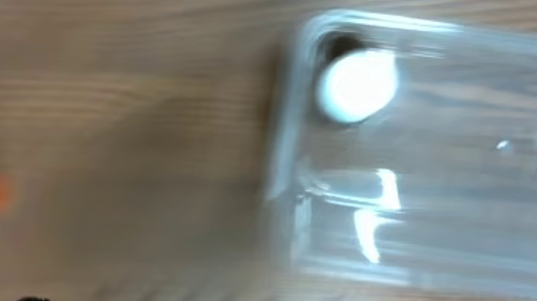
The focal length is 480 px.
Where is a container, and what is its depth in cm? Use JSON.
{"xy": [505, 164], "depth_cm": 33.2}
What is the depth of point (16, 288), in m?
0.36
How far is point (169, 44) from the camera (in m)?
0.32
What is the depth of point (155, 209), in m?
0.34
